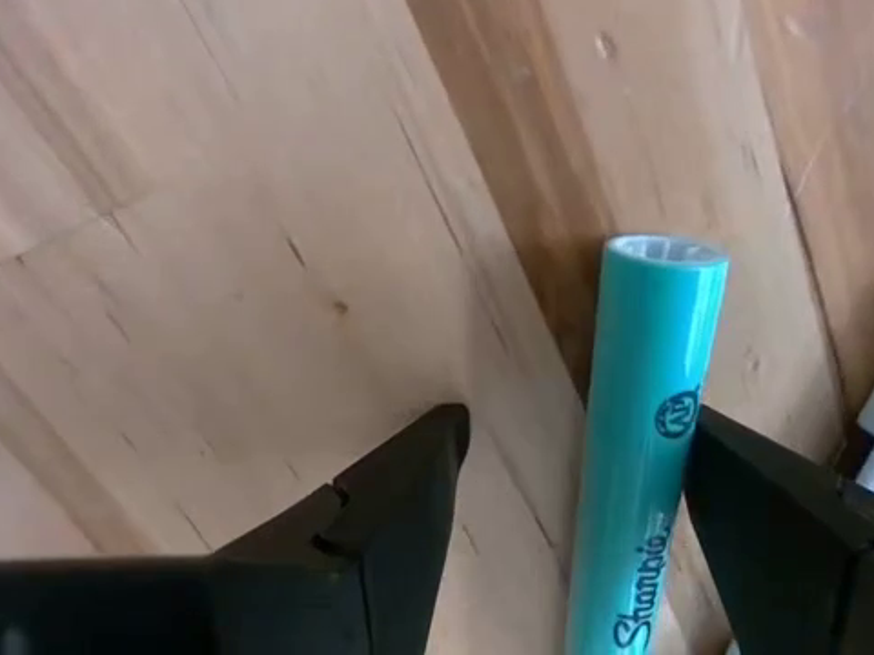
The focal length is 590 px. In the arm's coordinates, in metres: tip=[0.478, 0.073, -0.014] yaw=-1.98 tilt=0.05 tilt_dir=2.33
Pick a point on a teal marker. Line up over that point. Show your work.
Teal marker: at (661, 282)
Going straight down, the gripper lands at: (574, 429)
Error right in the picture ~ 0.007 m
Error up in the picture ~ 0.036 m
Picture right, in the arm's axes = (cos(yaw), sin(yaw)) = (cos(-1.98), sin(-1.98)) = (-0.398, -0.917)
Picture up, in the arm's axes = (-sin(yaw), cos(yaw)) = (0.917, -0.398)
Move = error right * picture right + error up * picture up = 0.007 * (-0.398, -0.917) + 0.036 * (0.917, -0.398) = (0.030, -0.021) m
New position = tip + move = (0.478, 0.073) + (0.030, -0.021) = (0.508, 0.052) m
Length of the move = sqrt(0.030**2 + (-0.021)**2) = 0.037 m
Lined up to begin with (within 0.02 m)? 0.037 >= 0.02, so no
